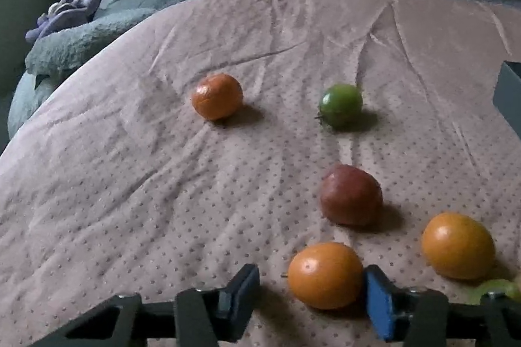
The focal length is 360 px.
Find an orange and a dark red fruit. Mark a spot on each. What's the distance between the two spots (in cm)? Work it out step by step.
Orange: pixel (326, 274), depth ≈ 15.0 cm
Dark red fruit: pixel (350, 195), depth ≈ 18.5 cm
Gap across the image ≈ 3.7 cm
Depth gap = 18.5 - 15.0 = 3.5 cm
Straight-line distance = √(gap across the image² + depth gap²) = √(3.7² + 3.5²) = 5.1 cm
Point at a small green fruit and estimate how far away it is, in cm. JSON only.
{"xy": [494, 290], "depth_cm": 14.2}
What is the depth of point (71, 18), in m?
0.695
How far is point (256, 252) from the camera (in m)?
0.184
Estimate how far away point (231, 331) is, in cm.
10.2
